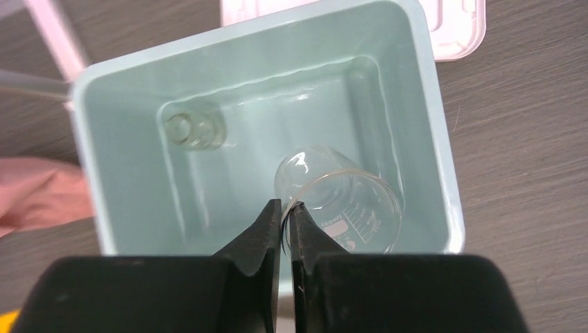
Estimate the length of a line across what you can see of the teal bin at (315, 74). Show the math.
Physical size ~ 29.3 cm
Opposite edges: (75, 129), (445, 126)
Size in pixels = sqrt((445 - 75)**2 + (129 - 126)**2) = 370 px
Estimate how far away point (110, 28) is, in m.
0.393
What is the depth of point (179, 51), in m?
0.234
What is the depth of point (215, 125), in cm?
35.7
